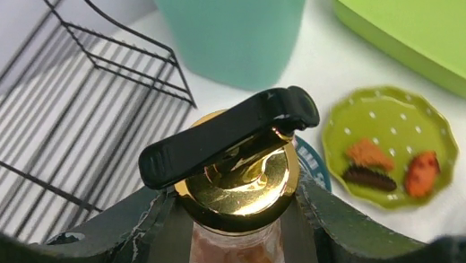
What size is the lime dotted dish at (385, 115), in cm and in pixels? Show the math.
Real size: about 19.0 cm
Opposite edges: (327, 122), (452, 171)
Size in the image = sqrt((452 - 327)^2 + (171 - 122)^2) = 134 px
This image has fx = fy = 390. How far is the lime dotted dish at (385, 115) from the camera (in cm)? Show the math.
Distance = focal length * real size / size in the image = 390 * 19.0 / 134 = 55.3 cm
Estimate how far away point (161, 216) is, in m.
0.087
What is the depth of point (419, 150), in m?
0.580
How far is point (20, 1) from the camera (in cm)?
59.4
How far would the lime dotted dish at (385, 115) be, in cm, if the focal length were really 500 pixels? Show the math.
Distance = focal length * real size / size in the image = 500 * 19.0 / 134 = 70.9 cm
